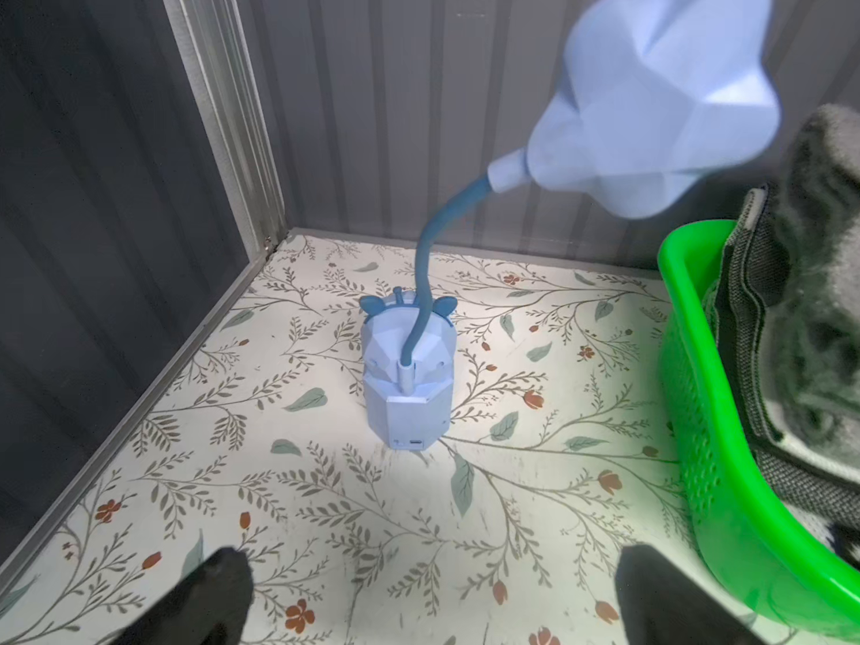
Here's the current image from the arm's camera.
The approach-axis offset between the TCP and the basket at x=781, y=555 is 1.3 inches.
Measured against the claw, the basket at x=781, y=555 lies right.
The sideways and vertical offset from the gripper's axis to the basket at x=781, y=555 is 5.1 inches to the right and 1.6 inches down.
